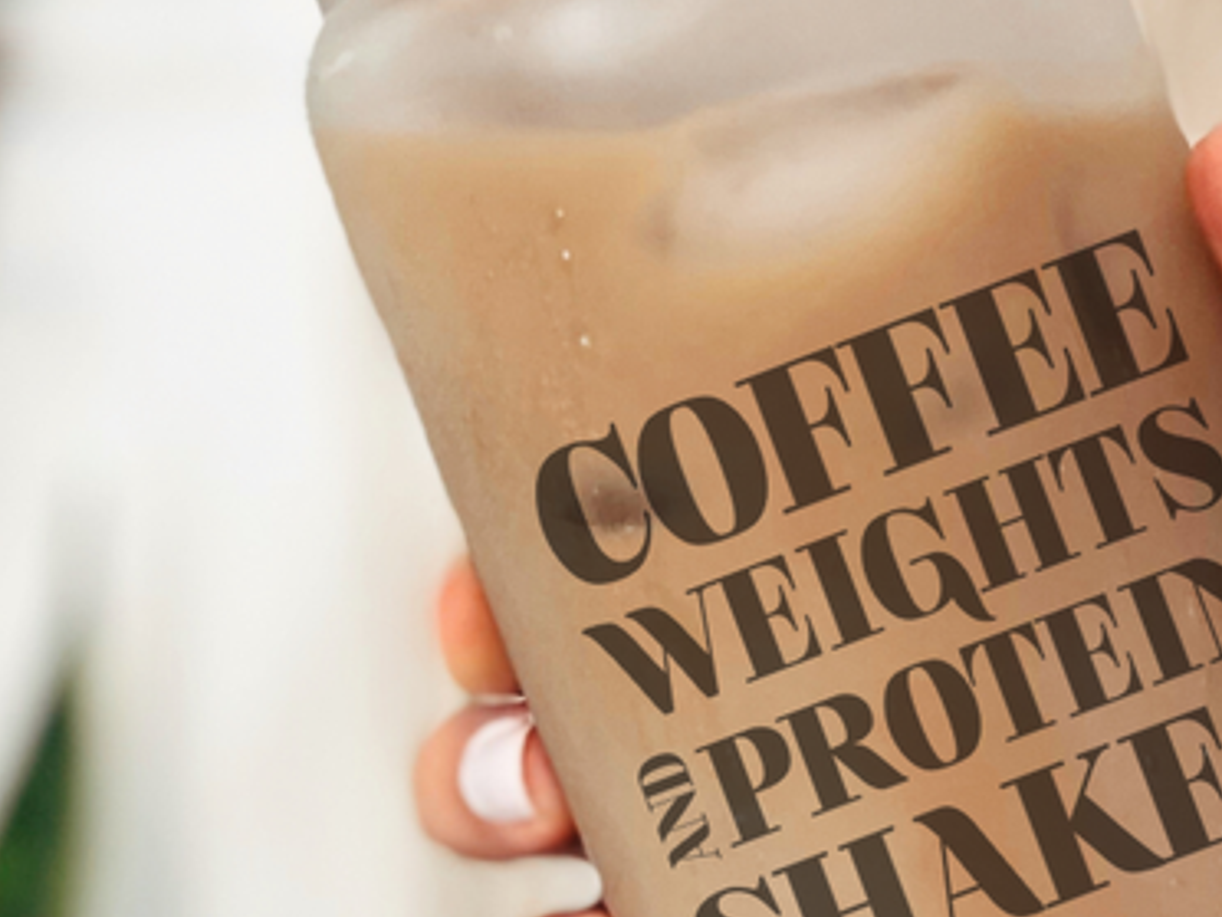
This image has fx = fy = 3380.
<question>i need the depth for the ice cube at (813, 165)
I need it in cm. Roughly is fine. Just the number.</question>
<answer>27</answer>
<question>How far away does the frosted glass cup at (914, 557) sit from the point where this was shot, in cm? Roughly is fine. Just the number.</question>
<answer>27</answer>
